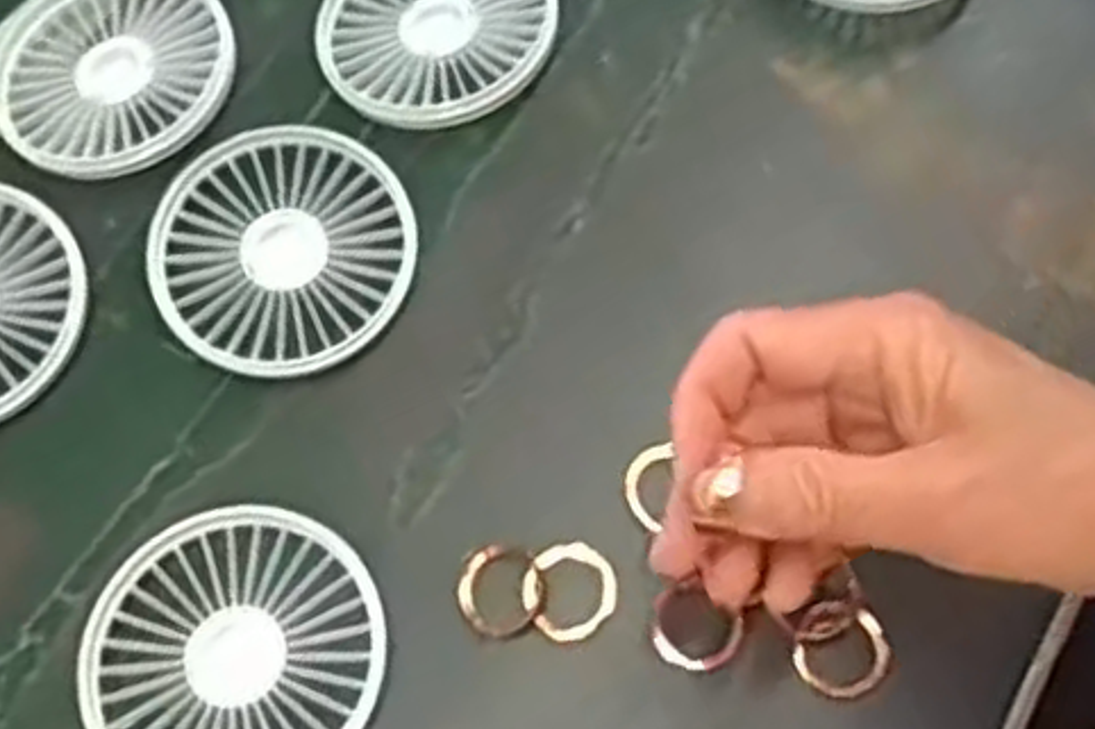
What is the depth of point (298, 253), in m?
0.463
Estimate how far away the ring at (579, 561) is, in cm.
41.6
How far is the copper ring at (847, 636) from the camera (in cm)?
40.8
